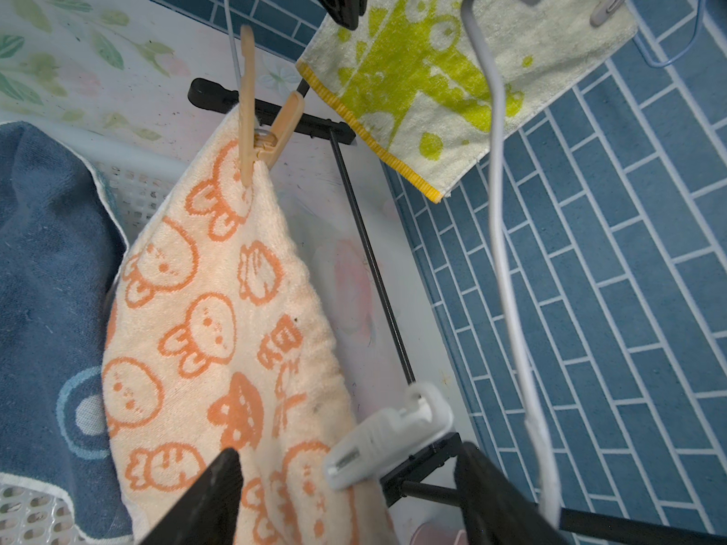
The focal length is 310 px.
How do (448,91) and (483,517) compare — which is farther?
(448,91)

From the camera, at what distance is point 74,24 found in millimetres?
372

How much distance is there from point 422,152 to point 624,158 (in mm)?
294

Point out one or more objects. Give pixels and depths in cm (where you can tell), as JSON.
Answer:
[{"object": "orange-cream towel", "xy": [222, 330], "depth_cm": 21.4}, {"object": "tan clothespin", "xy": [247, 116], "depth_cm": 20.5}, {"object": "white clothespin", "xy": [386, 439]}]

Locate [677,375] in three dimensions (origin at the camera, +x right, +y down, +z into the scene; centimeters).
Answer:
(40.5, 12.5, 42.4)

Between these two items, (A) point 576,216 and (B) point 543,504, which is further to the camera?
(A) point 576,216

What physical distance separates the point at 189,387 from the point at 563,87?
43.0 centimetres

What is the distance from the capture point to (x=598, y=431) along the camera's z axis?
0.481 meters

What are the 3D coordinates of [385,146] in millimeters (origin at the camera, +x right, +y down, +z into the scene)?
(27, -147, 394)

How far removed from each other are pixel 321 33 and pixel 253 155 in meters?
0.195

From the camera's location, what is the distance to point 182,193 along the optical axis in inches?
8.48

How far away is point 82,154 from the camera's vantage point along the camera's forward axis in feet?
0.773

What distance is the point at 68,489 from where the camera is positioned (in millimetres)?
215

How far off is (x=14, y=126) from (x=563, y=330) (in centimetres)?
67.1

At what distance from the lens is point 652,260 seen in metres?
0.441

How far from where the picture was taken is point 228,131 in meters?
0.217

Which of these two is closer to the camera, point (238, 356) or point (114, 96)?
point (238, 356)

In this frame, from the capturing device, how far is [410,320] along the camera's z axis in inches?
23.04
